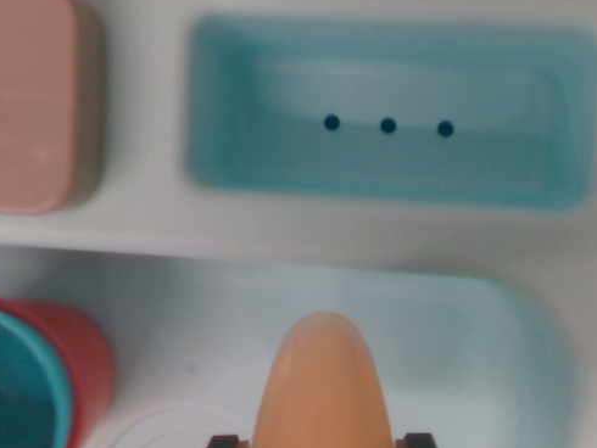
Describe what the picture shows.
A close view of what looks like a toy sink, with a pale blue basin, a teal recess with three dark holes, nested cups at the left, a pinkish-brown block at the upper left and a rounded orange object at the bottom.

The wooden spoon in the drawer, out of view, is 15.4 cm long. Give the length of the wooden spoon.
The wooden spoon is 15.4 cm long.

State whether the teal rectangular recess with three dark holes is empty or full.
The teal recess is empty.

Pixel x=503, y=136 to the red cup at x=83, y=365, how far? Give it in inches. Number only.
5.2

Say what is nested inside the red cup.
A teal cup is nested inside the red cup.

